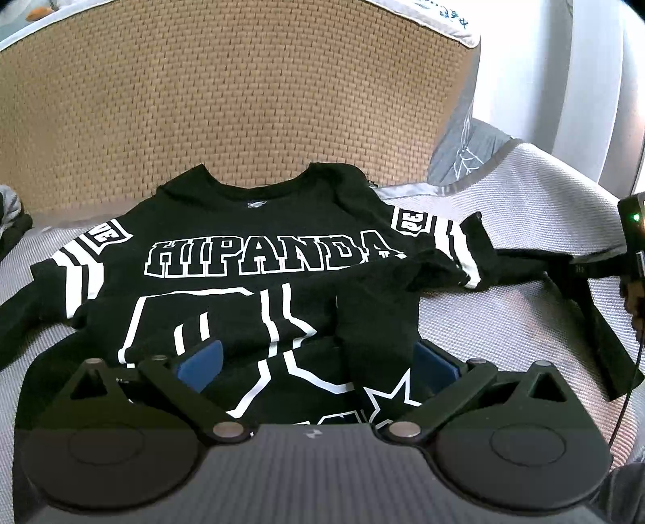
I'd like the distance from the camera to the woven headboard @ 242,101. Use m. 0.410 m
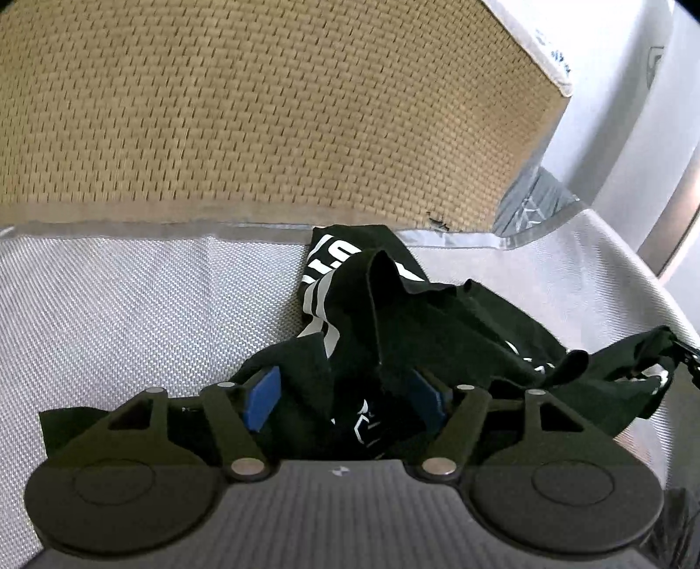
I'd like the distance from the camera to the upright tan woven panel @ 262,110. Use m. 0.328 m
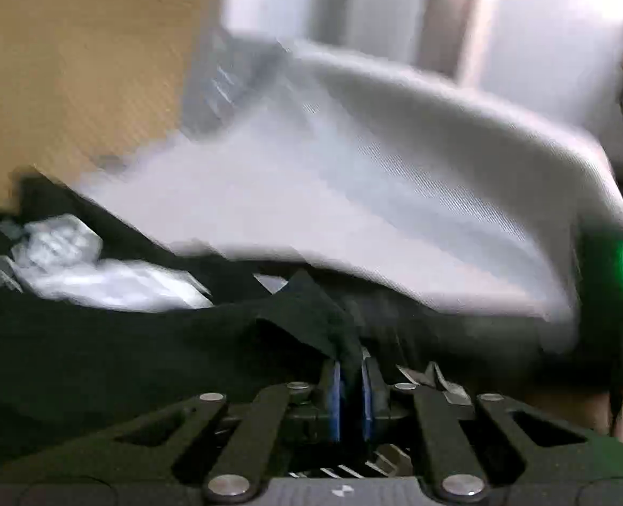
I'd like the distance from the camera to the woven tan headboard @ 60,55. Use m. 0.359 m
